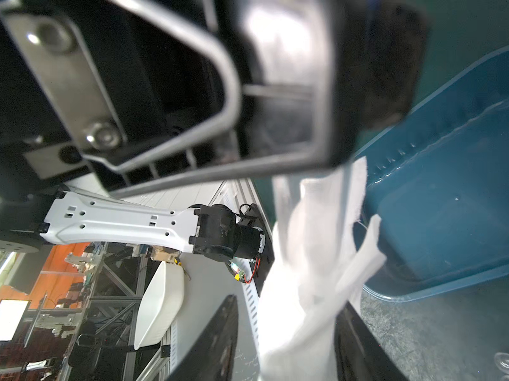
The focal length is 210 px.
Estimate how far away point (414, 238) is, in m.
0.26
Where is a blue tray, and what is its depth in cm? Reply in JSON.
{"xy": [474, 170], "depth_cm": 23.5}
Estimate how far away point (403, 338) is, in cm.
23.5
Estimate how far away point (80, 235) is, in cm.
29.0
